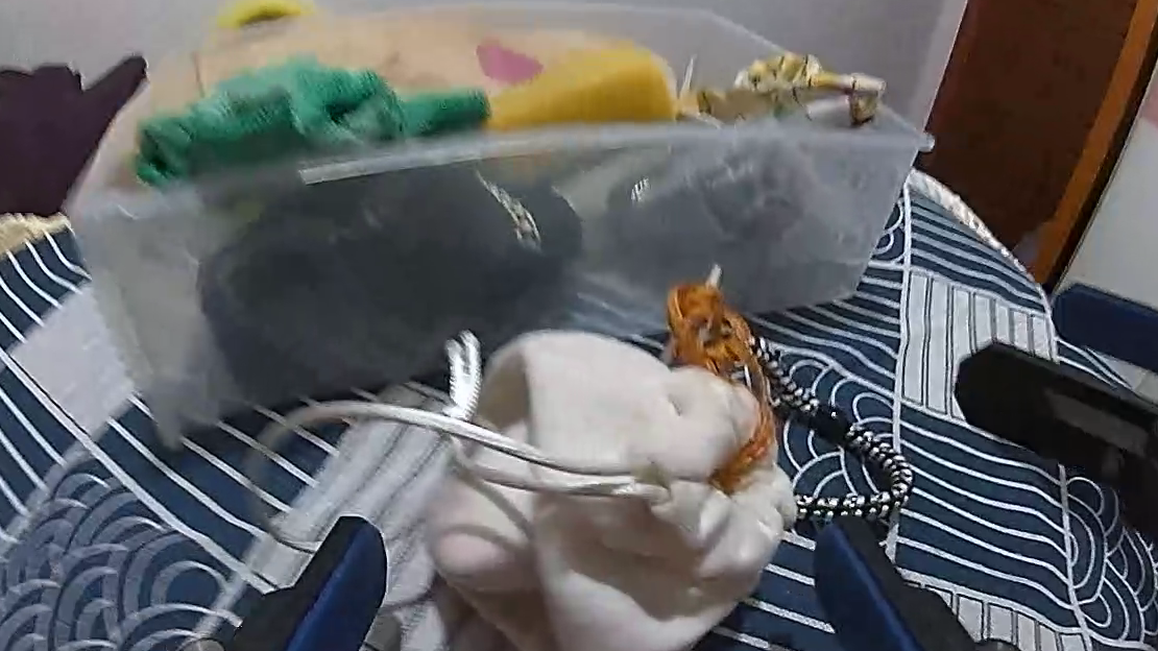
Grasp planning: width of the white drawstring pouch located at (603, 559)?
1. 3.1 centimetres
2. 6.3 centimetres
2. 6.3 centimetres
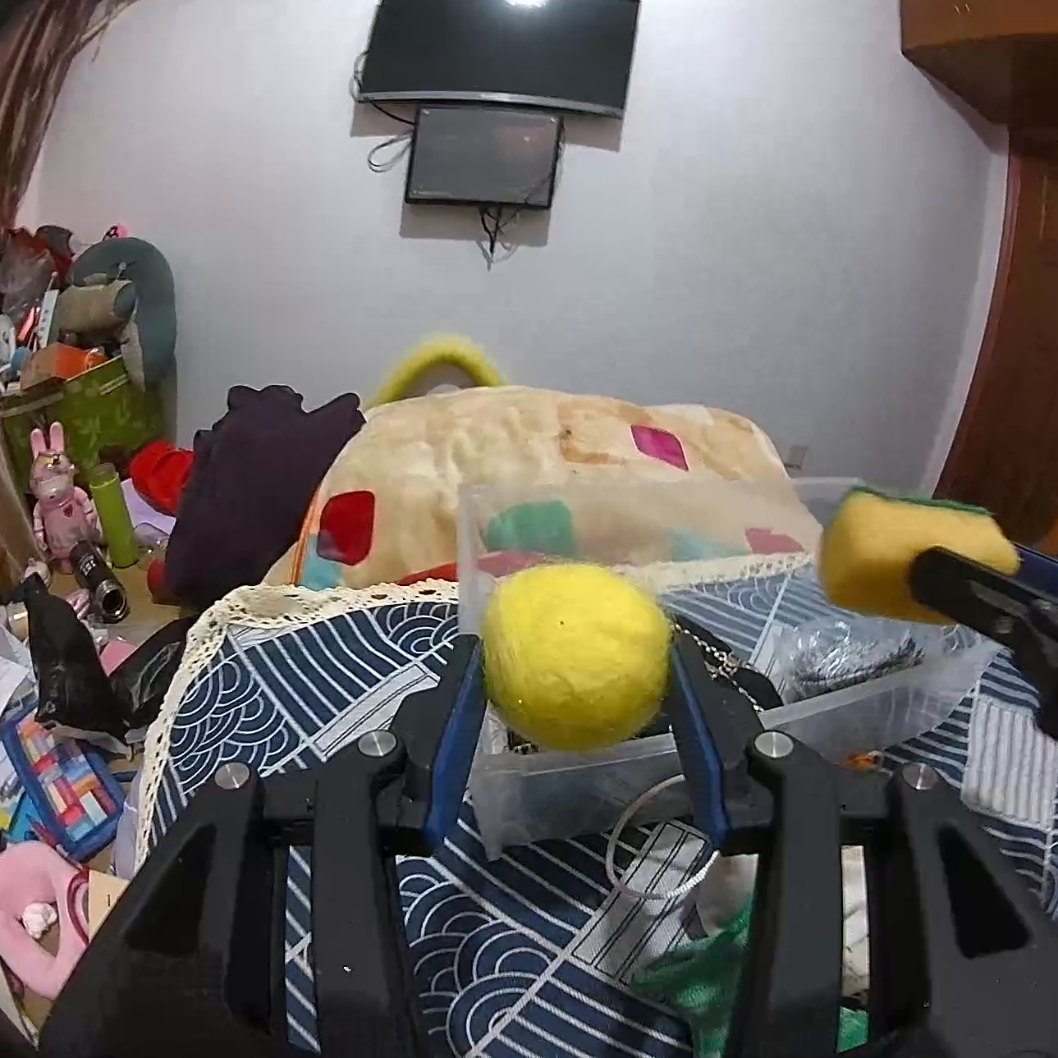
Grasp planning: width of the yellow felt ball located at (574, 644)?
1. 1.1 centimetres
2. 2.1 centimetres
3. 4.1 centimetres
3. 4.1 centimetres
